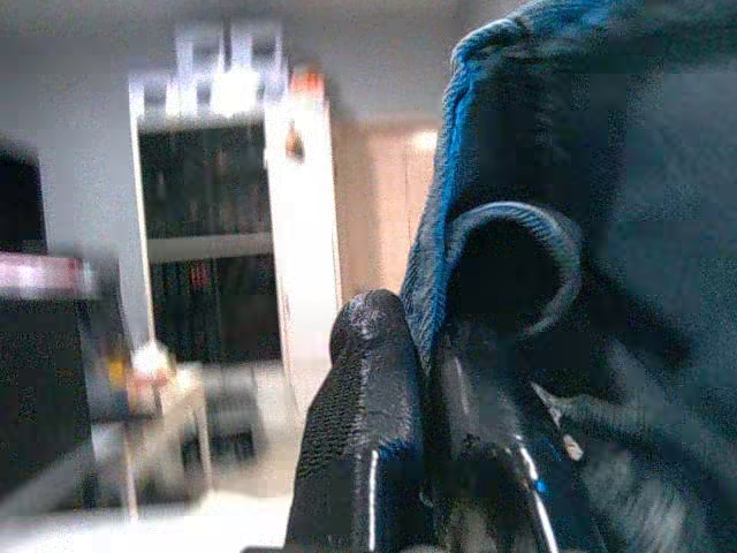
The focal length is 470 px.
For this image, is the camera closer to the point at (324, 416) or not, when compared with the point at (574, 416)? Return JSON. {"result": true}
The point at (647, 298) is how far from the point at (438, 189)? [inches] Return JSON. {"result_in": 2}
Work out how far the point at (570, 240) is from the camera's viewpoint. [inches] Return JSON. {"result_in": 3}
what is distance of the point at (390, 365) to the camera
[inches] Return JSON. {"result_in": 3}
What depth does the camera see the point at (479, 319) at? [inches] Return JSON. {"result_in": 3}
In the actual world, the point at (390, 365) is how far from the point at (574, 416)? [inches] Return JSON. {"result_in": 2}
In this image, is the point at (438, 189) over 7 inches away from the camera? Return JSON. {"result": false}
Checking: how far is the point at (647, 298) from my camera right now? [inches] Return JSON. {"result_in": 4}
